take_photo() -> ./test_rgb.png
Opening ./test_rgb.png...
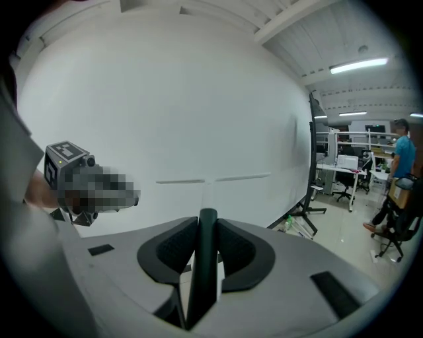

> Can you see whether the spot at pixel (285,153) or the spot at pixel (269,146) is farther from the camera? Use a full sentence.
Between the spot at pixel (285,153) and the spot at pixel (269,146), the greater distance from the camera belongs to the spot at pixel (285,153).
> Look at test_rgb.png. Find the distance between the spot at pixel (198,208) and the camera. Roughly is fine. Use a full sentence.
The depth of the spot at pixel (198,208) is 688mm.
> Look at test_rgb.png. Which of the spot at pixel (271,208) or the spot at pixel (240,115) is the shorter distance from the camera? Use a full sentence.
Weighing the spot at pixel (271,208) against the spot at pixel (240,115) for camera distance, the nearer is the spot at pixel (240,115).
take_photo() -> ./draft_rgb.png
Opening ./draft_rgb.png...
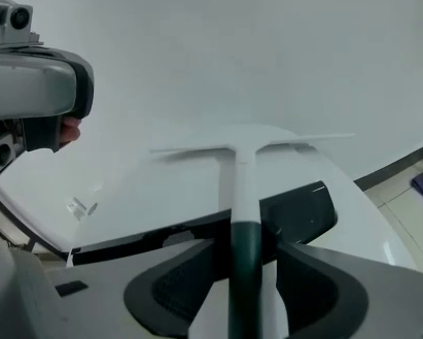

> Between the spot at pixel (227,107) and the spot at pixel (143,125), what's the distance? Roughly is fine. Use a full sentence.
Measured in 3D, the distance from the spot at pixel (227,107) to the spot at pixel (143,125) is 198mm.
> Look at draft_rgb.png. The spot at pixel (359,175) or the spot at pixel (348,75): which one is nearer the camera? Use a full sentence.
Between the spot at pixel (348,75) and the spot at pixel (359,175), the nearer to the camera turns out to be the spot at pixel (348,75).
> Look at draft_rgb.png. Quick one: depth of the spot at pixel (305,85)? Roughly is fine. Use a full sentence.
The estimated depth of the spot at pixel (305,85) from the camera is 286mm.
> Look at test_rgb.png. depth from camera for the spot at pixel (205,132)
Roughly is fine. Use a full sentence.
Measured from the camera, the spot at pixel (205,132) is 645mm away.
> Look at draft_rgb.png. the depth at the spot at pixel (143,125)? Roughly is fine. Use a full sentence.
The camera depth at the spot at pixel (143,125) is 357mm.
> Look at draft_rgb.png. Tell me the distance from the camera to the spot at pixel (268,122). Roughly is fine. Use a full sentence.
Measured from the camera, the spot at pixel (268,122) is 347mm away.
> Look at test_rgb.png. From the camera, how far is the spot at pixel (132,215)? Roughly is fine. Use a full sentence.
From where the picture was taken, the spot at pixel (132,215) is about 513mm away.
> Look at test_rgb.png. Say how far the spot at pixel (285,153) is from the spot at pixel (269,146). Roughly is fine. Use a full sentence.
The 3D distance between the spot at pixel (285,153) and the spot at pixel (269,146) comes to 363mm.
